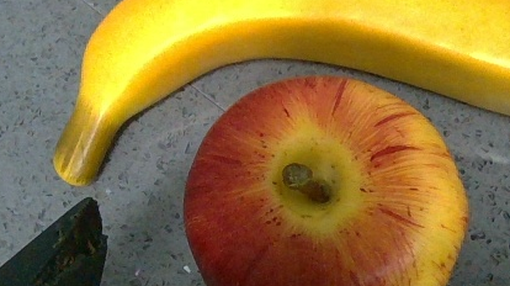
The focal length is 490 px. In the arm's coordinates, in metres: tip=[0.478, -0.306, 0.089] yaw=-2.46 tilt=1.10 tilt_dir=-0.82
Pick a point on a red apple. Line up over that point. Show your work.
Red apple: pixel (328, 211)
Spot straight below the gripper: (296, 211)
Gap right in the picture ≈ 0.006 m
Gap up in the picture ≈ 0.000 m
Picture right, in the arm's axes = (cos(yaw), sin(yaw)) = (cos(-2.46), sin(-2.46)) = (-0.777, -0.630)
Picture up, in the arm's axes = (-sin(yaw), cos(yaw)) = (0.630, -0.777)
Move = gap right · picture right + gap up · picture up = 0.006 · (-0.777, -0.630) + 0.000 · (0.630, -0.777) = (-0.005, -0.004) m
Goal = tip + move = (0.478, -0.306) + (-0.005, -0.004) = (0.473, -0.310) m
Length of the move = √((-0.005)² + (-0.004)²) = 0.006 m
Lined up already (within 0.02 m)? 0.006 < 0.02, so yes
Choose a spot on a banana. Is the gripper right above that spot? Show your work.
Banana: pixel (350, 25)
Spot straight below the gripper: (296, 211)
Gap right in the picture ≈ 0.020 m
Gap up in the picture ≈ 0.074 m
Picture right, in the arm's axes = (cos(yaw), sin(yaw)) = (cos(-2.46), sin(-2.46)) = (-0.777, -0.630)
Picture up, in the arm's axes = (-sin(yaw), cos(yaw)) = (0.630, -0.777)
Move = gap right · picture right + gap up · picture up = 0.020 · (-0.777, -0.630) + 0.074 · (0.630, -0.777) = (0.031, -0.070) m
Goal = tip + move = (0.478, -0.306) + (0.031, -0.070) = (0.509, -0.376) m
Length of the move = √(0.031² + (-0.070)²) = 0.077 m
Lined up (within 0.02 m)? 0.077 ≥ 0.02, so no
